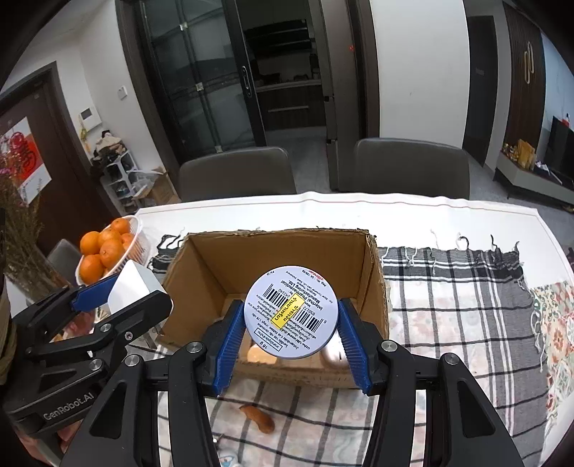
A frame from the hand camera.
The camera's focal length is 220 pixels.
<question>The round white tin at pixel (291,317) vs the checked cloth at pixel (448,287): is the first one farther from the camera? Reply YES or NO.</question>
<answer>NO</answer>
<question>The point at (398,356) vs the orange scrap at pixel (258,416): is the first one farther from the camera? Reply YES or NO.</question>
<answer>NO</answer>
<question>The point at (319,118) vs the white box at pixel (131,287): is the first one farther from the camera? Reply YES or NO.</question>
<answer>YES</answer>
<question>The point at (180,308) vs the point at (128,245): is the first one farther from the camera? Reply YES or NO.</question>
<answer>NO</answer>
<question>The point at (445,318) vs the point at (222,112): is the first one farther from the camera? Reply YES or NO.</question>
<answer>NO</answer>
